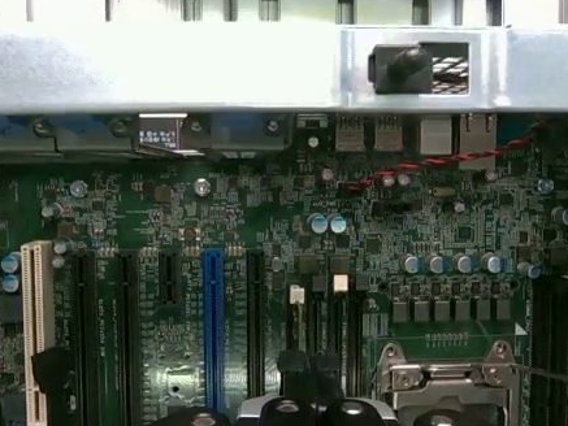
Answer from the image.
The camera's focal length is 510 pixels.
If I'm looking through this camera, how far away is the green motherboard at (247, 229), in millimetres?
250
Say how much deeper point (524, 418) sits than point (410, 46). Report lengths in millimetres.
169
How far does the camera sit from point (424, 360), in millimetres?
261
